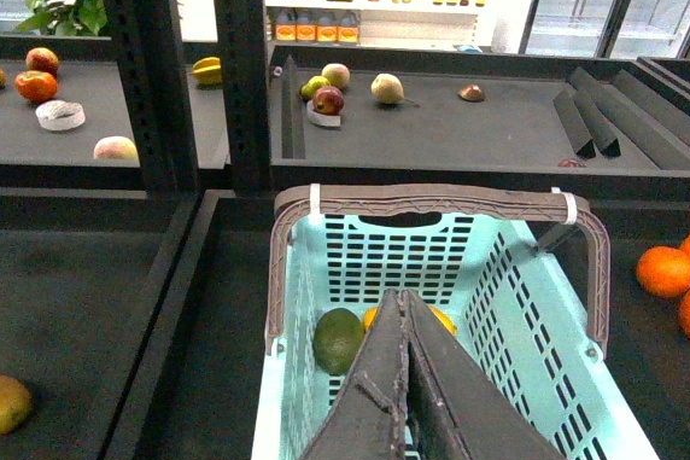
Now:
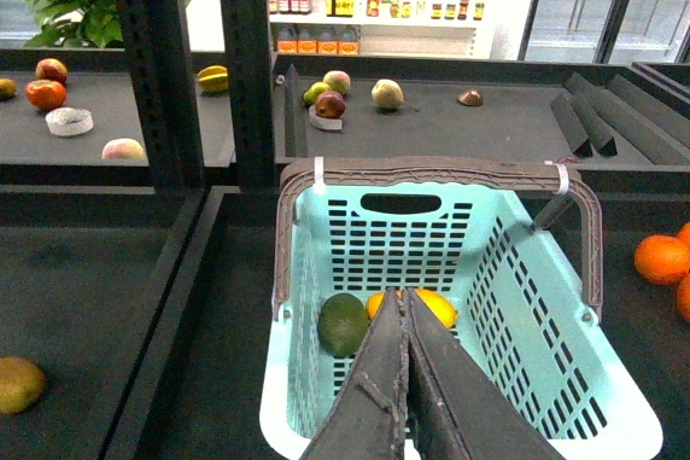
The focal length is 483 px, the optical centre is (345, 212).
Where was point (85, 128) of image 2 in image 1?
[76, 123]
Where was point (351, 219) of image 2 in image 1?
[349, 232]
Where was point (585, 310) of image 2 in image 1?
[590, 345]
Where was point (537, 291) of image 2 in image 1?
[539, 317]
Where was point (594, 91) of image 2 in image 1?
[598, 87]
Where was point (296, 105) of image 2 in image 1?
[293, 99]
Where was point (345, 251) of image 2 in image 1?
[342, 264]
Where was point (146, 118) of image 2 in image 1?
[137, 122]
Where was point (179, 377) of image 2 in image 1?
[171, 395]
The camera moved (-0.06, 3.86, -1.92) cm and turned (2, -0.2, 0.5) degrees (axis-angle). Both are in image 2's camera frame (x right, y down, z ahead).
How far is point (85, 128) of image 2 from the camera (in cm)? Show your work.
In image 1: (76, 123)
Lens distortion: small
Corrected for the turn = (76, 123) rotated by (-2, 0.2, -0.5) degrees = (79, 143)
Disparity in y = 143 - 128 = 15 px
Pixels from centre = 143 - 212 = -69 px
Depth = (focal length * move down - pixels from centre * move ahead) / disparity = (483 * 3.86 - (-69) * (-1.92)) / 15 = (1864.38 - 132.48) / 15 = 1731.9 / 15 = 115.5 cm
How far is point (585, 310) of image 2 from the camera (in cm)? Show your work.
In image 1: (590, 345)
Lens distortion: small
Corrected for the turn = (590, 345) rotated by (-2, 0.2, -0.5) degrees = (596, 361)
Disparity in y = 361 - 310 = 51 px
Pixels from centre = 361 - 212 = 149 px
Depth = (focal length * move down - pixels from centre * move ahead) / disparity = (483 * 3.86 - 149 * (-1.92)) / 51 = (1864.38 - (-286.08)) / 51 = 2150.46 / 51 = 42.2 cm
